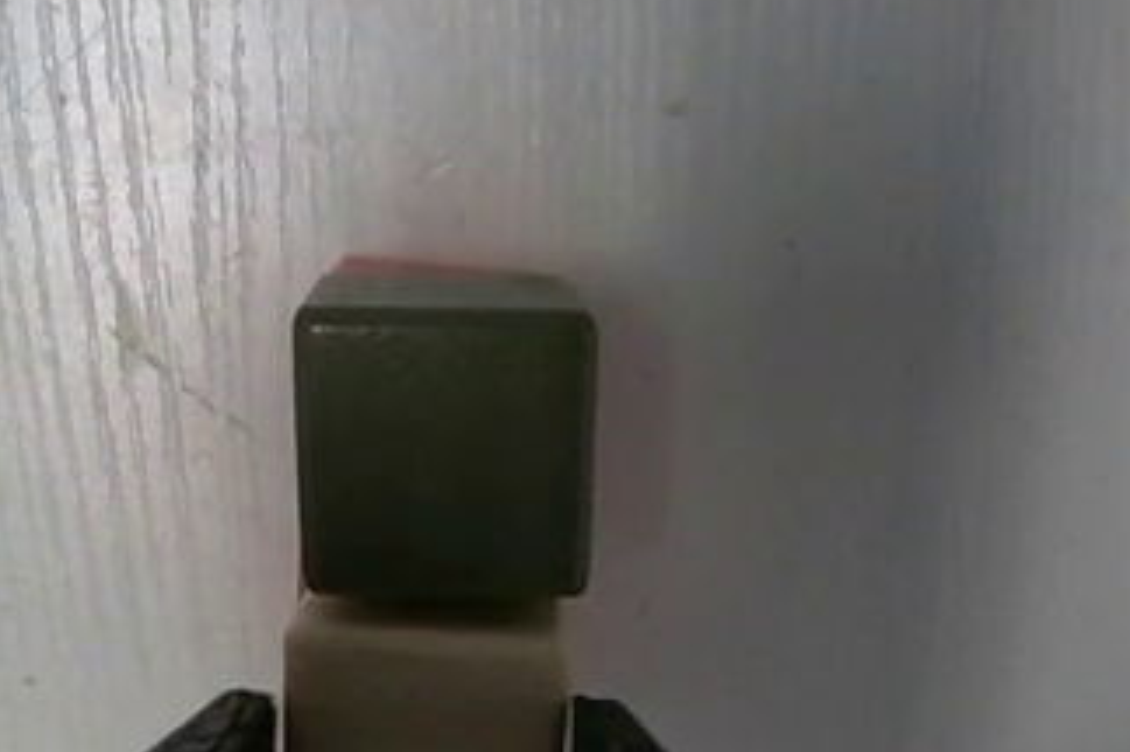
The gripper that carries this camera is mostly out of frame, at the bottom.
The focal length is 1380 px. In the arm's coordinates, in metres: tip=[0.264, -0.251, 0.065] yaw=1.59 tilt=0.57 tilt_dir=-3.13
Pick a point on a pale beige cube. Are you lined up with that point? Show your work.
Pale beige cube: pixel (418, 715)
Where the gripper would land: (417, 727)
Offset right in the image ~ 0.001 m
Offset up in the image ~ 0.005 m
Image right, in the arm's axes = (cos(yaw), sin(yaw)) = (cos(1.59), sin(1.59)) = (-0.019, 1.000)
Image up, in the arm's axes = (-sin(yaw), cos(yaw)) = (-1.000, -0.019)
Move = offset right * image right + offset up * image up = 0.001 * (-0.019, 1.000) + 0.005 * (-1.000, -0.019) = (-0.005, 0.001) m
Target = tip + move = (0.264, -0.251) + (-0.005, 0.001) = (0.259, -0.250) m
Distance to move = sqrt((-0.005)**2 + 0.001**2) = 0.005 m
Lined up (within 0.02 m)? 0.005 < 0.02, so yes
